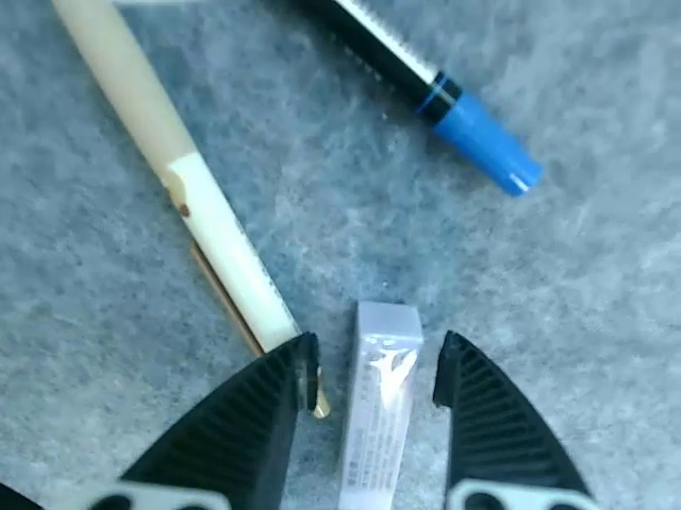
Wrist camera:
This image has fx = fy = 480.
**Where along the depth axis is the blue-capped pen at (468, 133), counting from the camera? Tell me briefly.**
Roughly 10.3 centimeters.

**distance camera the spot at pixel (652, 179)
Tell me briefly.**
Somewhere near 11.5 centimeters.

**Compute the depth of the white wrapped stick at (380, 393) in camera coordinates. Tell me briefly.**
12.2 centimeters or so.

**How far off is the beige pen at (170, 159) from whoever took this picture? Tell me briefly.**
10.7 centimeters.

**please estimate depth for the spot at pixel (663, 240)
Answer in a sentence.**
The camera is 12.1 centimeters from the spot at pixel (663, 240).

